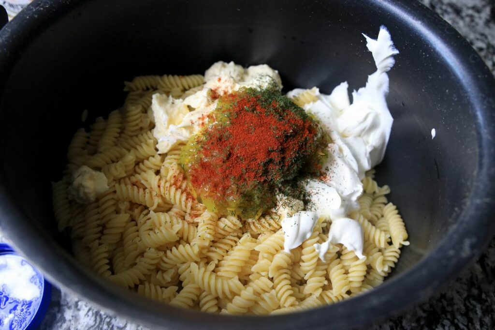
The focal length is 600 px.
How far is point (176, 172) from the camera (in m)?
0.43
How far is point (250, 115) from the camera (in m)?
0.43
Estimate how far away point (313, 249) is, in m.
0.41
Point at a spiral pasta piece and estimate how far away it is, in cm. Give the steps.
Location: (215, 282)
Edges: (190, 271), (240, 292)
Size in pixels = √((240 − 190)² + (292 − 271)²) = 54 px
Real size ≈ 3.5 cm
Distance from the camera = focal length × real size ÷ size in pixels = 600 × 3.5 ÷ 54 = 38.9 cm
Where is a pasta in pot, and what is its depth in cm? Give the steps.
Location: (201, 236)
Edges: (65, 172), (379, 284)
Size in pixels = √((379 − 65)² + (284 − 172)²) = 333 px
Real size ≈ 23.2 cm
Distance from the camera = focal length × real size ÷ size in pixels = 600 × 23.2 ÷ 333 = 41.8 cm
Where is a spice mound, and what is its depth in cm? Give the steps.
Location: (249, 151)
Edges: (196, 197), (298, 107)
Size in pixels = √((298 − 196)² + (197 − 107)²) = 136 px
Real size ≈ 9.5 cm
Distance from the camera = focal length × real size ÷ size in pixels = 600 × 9.5 ÷ 136 = 41.9 cm
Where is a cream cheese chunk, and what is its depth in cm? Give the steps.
Location: (351, 145)
Edges: (323, 256), (383, 26)
Size in pixels = √((383 − 323)² + (256 − 26)²) = 238 px
Real size ≈ 17.8 cm
Distance from the camera = focal length × real size ÷ size in pixels = 600 × 17.8 ÷ 238 = 44.9 cm
